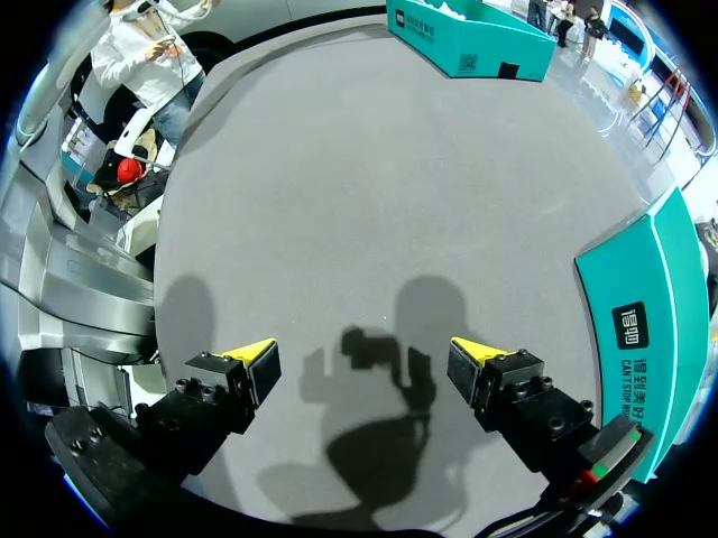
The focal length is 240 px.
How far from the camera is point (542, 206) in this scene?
0.250 meters

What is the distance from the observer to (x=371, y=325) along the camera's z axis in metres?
0.233

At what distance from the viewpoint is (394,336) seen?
0.746 feet

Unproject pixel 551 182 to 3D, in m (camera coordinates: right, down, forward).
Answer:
(0.279, -0.114, 0.260)

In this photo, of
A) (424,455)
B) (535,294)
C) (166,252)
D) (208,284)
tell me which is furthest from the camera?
(166,252)

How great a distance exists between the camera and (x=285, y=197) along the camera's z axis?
0.293 meters

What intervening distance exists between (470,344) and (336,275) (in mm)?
175

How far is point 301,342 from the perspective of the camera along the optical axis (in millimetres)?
235

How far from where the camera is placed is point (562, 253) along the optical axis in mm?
228

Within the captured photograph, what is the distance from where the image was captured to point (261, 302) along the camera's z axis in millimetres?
253

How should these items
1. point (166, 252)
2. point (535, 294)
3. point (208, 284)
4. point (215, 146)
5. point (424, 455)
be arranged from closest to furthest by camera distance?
point (424, 455)
point (535, 294)
point (208, 284)
point (166, 252)
point (215, 146)

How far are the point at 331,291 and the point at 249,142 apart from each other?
0.985 feet

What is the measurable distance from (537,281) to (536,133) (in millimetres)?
270

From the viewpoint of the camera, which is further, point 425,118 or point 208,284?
point 425,118

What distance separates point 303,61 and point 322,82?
16.7 cm

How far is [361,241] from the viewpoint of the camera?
0.262 meters

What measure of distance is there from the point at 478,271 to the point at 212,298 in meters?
0.324

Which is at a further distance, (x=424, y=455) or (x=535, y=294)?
(x=535, y=294)

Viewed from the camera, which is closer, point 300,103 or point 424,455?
point 424,455

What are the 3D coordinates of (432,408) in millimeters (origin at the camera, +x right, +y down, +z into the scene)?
(69, 153, 199)

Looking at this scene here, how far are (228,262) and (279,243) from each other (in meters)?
0.079

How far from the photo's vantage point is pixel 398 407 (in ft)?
0.668

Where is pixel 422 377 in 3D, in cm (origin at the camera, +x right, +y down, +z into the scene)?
(5.8, 11.9, 21.1)
